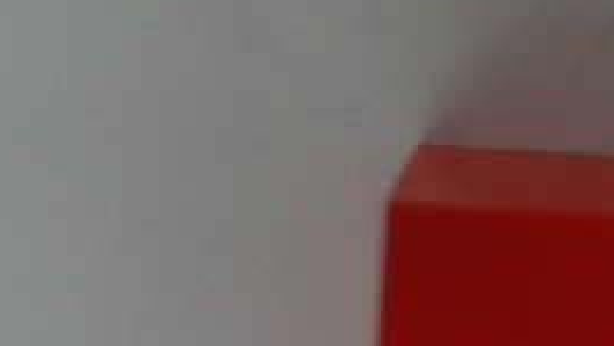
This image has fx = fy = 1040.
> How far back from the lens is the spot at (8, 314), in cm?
18.1 cm
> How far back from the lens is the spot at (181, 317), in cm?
17.7 cm
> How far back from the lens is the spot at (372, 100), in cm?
16.6 cm
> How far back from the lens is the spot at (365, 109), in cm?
16.6 cm
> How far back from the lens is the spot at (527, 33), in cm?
16.0 cm
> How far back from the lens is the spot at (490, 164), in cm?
14.8 cm
